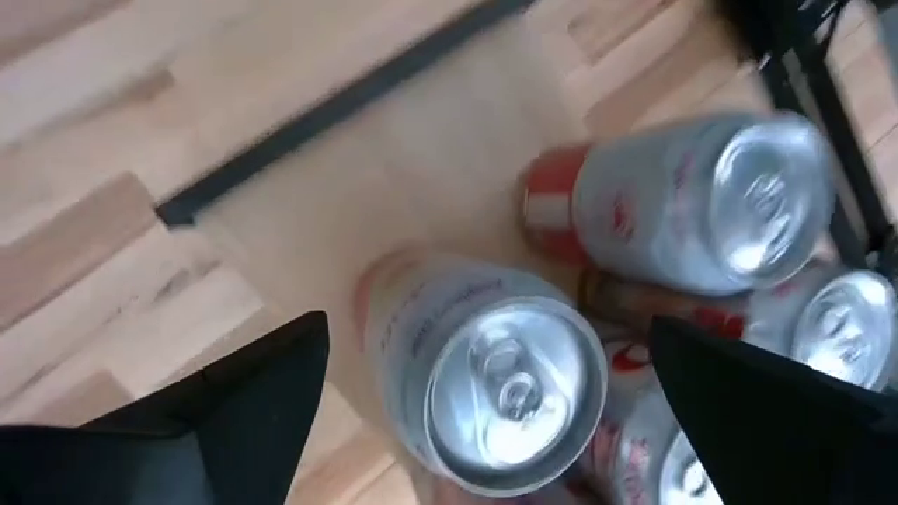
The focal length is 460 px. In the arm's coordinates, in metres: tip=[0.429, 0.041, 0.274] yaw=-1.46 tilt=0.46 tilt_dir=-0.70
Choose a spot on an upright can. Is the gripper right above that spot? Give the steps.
Upright can: at (500, 378)
Spot straight below the gripper: (485, 321)
Gap right in the image ≈ 0.004 m
Gap up in the image ≈ -0.016 m
Image right, in the arm's axes = (cos(yaw), sin(yaw)) = (cos(-1.46), sin(-1.46)) = (0.111, -0.994)
Image up, in the arm's axes = (-sin(yaw), cos(yaw)) = (0.994, 0.111)
Move = gap right × image right + gap up × image up = 0.004 × (0.111, -0.994) + (-0.016) × (0.994, 0.111) = (-0.015, -0.006) m
New position = tip + move = (0.429, 0.041) + (-0.015, -0.006) = (0.414, 0.035) m
Length of the move = √((-0.015)² + (-0.006)²) = 0.016 m
Lined up (within 0.02 m)? 0.016 < 0.02, so yes
